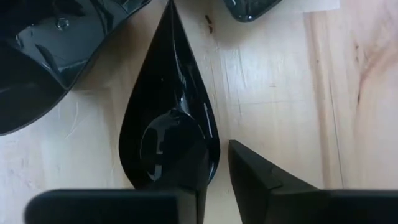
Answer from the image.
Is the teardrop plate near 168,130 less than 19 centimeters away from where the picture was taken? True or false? True
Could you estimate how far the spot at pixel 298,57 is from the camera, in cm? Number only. 11.7
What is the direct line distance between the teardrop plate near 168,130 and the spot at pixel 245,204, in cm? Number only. 4.8
